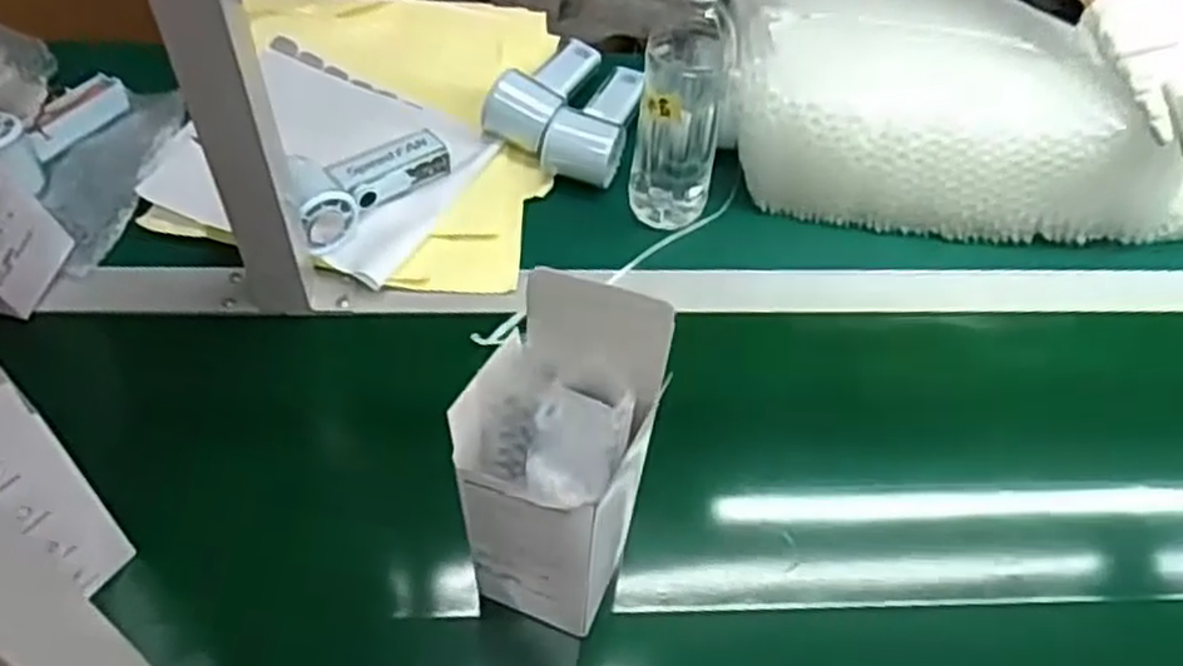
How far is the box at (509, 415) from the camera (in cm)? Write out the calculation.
Edge pixels: (596, 280), (511, 609)
Actual size: about 17.9 cm
Size in pixels = sqrt((596 - 511)^2 + (609 - 280)^2) = 340 px
Focal length: about 910 px
Depth = focal length * actual size / size in pixels = 910 * 17.9 / 340 = 47.9 cm
